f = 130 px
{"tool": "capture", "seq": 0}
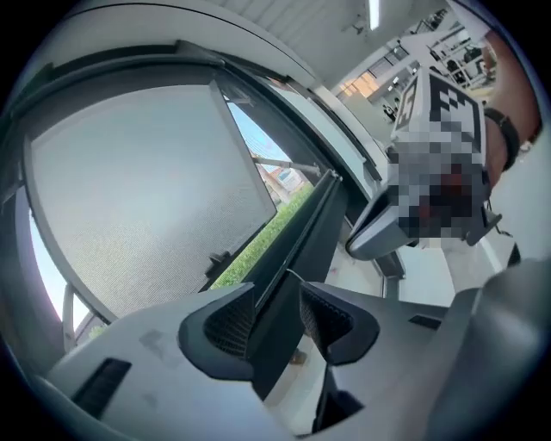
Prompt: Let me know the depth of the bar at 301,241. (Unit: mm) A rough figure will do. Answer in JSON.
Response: {"result_mm": 201}

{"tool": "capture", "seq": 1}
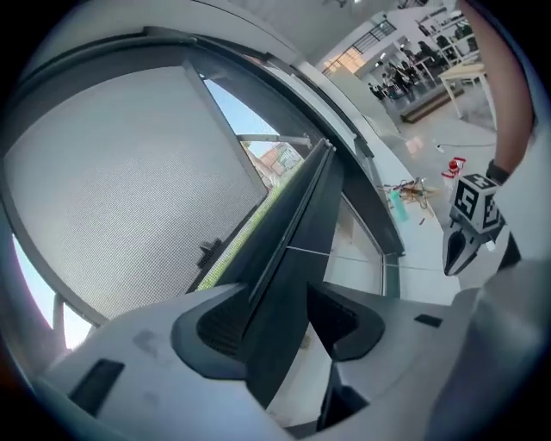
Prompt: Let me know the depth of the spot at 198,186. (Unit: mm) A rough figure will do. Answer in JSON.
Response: {"result_mm": 402}

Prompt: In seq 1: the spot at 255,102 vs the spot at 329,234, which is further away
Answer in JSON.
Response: {"result": "spot at 255,102"}

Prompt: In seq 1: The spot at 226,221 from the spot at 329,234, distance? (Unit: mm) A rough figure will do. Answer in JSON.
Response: {"result_mm": 403}

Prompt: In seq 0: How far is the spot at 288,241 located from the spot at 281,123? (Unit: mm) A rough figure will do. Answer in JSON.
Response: {"result_mm": 450}

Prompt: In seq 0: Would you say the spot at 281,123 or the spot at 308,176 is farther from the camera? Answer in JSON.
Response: {"result": "spot at 308,176"}

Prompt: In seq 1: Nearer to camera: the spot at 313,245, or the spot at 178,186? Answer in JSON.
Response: {"result": "spot at 313,245"}

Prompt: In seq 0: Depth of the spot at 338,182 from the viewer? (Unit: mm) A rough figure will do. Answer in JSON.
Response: {"result_mm": 409}

